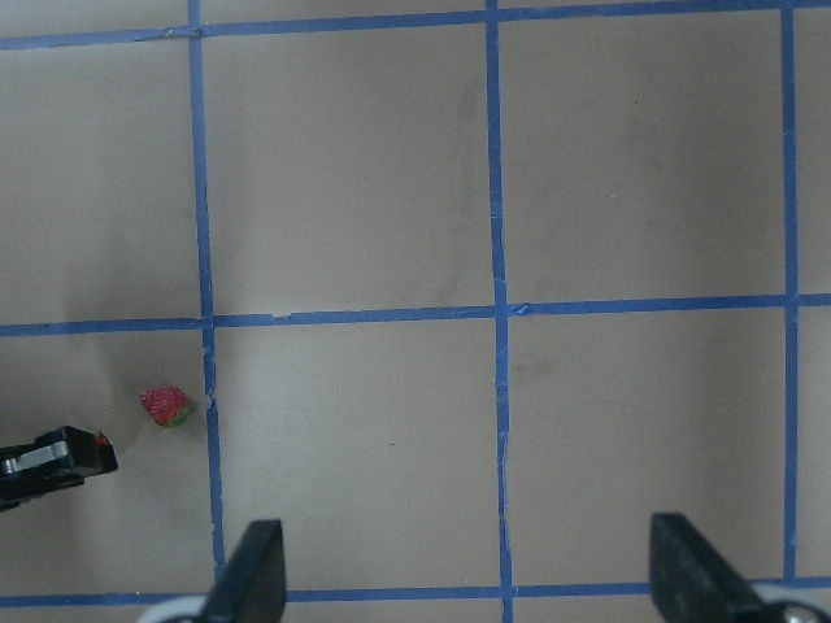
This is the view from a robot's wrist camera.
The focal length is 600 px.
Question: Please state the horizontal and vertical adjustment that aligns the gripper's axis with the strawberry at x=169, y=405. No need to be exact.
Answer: 21 centimetres left, then 5 centimetres down.

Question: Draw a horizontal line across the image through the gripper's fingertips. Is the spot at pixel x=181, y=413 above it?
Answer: Yes.

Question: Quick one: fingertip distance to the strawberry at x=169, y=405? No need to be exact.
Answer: About 38 centimetres.

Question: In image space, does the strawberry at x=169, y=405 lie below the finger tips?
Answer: No.

